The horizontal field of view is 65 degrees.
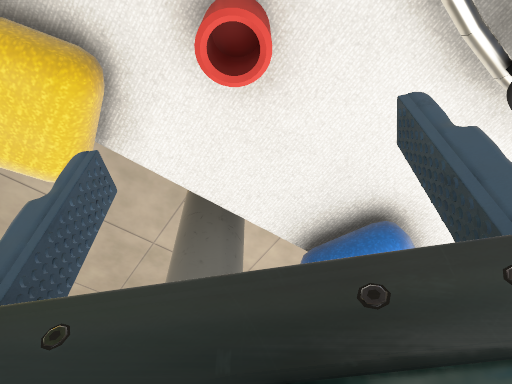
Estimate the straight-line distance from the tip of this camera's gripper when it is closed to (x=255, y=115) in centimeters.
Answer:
20.3

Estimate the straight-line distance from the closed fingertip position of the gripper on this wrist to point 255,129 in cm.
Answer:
20.8

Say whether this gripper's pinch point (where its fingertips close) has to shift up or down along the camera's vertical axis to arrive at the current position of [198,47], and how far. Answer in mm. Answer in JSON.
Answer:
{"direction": "up", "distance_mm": 78}

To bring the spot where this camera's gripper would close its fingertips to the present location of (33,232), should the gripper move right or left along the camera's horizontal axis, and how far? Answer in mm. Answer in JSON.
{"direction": "left", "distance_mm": 60}

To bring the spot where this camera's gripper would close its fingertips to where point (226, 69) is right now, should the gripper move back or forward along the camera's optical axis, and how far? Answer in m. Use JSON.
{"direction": "forward", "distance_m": 0.134}

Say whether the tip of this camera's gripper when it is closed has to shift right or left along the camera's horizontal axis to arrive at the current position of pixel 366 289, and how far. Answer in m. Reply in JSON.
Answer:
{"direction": "right", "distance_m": 0.020}

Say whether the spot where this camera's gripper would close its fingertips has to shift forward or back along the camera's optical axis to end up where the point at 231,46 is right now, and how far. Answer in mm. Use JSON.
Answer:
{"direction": "forward", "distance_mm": 155}

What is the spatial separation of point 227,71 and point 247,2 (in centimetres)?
4.8

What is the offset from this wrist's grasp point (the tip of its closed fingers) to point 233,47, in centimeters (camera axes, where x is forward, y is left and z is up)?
(15.5, 1.4, 9.4)

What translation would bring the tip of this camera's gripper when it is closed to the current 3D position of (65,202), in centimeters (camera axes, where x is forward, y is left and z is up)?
(-2.6, 5.6, -2.1)

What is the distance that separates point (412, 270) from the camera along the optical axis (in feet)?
0.201

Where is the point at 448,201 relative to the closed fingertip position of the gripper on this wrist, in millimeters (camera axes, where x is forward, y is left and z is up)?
(-45, -55, -20)

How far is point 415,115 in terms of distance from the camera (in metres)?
0.126

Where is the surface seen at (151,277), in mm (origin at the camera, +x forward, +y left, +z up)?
(1540, 402, -329)

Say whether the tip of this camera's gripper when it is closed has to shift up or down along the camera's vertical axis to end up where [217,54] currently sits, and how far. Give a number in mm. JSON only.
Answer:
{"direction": "up", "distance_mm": 85}

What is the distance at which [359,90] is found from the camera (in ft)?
1.101

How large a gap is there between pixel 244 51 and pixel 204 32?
0.186 feet

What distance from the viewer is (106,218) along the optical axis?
137.0cm

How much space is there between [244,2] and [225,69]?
4.5 centimetres

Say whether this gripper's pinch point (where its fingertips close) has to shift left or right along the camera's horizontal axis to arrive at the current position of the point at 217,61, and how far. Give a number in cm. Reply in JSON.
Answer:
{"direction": "left", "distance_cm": 2.4}
